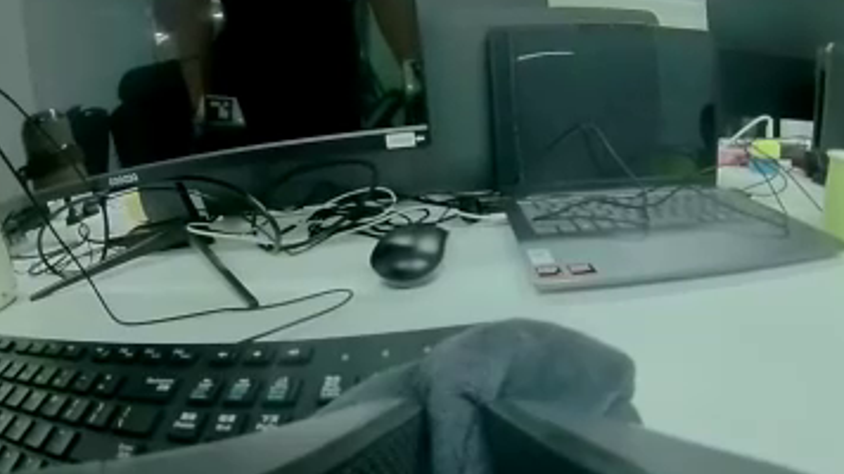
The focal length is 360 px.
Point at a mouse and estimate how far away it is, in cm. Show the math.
Position in the image: (406, 252)
Edges: (371, 254), (444, 254)
Apparent span = 444 − 371 = 73 px
Actual span ≈ 5.9 cm
Depth = focal length × actual span / apparent span = 360 × 5.9 / 73 = 29.1 cm
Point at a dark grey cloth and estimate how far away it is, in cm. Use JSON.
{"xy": [494, 394], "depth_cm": 10.5}
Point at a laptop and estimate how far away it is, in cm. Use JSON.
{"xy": [646, 228], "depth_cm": 32.1}
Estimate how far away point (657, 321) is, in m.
0.203
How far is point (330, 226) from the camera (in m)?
0.408
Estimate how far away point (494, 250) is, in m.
0.326
